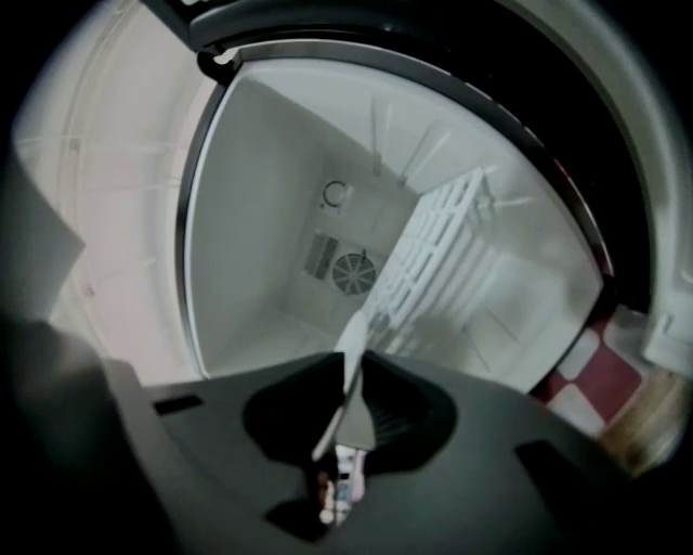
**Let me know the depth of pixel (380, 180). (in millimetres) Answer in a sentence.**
Measured from the camera, pixel (380, 180) is 247 millimetres away.

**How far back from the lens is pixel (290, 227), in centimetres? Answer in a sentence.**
From the viewpoint of this photo, pixel (290, 227) is 26.5 centimetres away.

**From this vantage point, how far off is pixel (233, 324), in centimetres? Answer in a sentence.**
From where the picture was taken, pixel (233, 324) is about 21.8 centimetres away.

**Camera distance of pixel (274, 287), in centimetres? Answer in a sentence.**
Along the camera's viewing axis, pixel (274, 287) is 30.9 centimetres out.

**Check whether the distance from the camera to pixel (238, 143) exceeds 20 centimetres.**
No

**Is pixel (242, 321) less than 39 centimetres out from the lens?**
Yes

